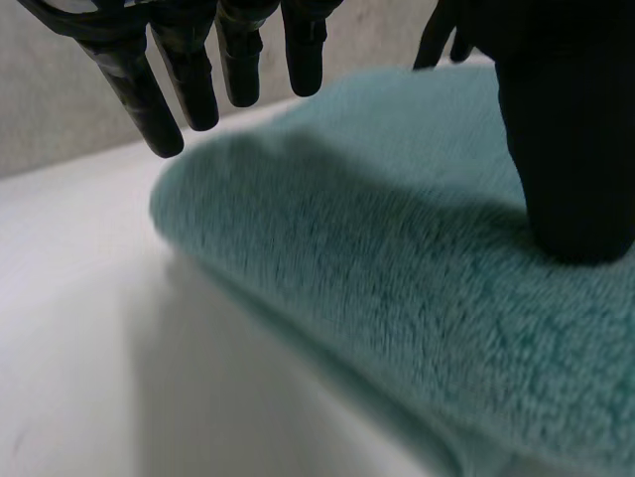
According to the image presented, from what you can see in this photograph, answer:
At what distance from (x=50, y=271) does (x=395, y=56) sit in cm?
72.6

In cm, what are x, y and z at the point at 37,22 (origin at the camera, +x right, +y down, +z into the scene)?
(-35.1, -27.4, 48.3)

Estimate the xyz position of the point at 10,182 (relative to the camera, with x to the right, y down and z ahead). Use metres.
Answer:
(-0.397, -0.077, 0.497)

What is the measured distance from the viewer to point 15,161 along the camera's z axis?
520 mm

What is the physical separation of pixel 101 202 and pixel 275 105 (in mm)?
376

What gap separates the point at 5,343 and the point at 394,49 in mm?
779

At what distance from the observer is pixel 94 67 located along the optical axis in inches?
20.80

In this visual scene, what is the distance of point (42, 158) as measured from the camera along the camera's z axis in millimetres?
533

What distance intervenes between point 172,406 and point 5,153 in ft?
1.64

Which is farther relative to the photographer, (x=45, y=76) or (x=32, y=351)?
(x=45, y=76)

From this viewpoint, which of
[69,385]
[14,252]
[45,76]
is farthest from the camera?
[45,76]

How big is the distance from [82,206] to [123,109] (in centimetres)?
26.1

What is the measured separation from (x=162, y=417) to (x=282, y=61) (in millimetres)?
611

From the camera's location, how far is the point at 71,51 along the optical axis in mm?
510

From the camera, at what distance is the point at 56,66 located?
0.51m

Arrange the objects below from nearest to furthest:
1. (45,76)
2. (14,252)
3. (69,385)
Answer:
(69,385) < (14,252) < (45,76)

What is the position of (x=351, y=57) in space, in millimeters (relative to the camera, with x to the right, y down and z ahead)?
(63, -347, 730)

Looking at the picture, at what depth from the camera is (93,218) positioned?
1.118 ft

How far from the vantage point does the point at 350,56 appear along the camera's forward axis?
72.8 cm

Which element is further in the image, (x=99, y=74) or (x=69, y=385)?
(x=99, y=74)

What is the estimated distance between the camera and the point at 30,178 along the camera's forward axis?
49.5 centimetres

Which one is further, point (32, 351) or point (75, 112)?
point (75, 112)

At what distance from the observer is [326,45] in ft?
2.28
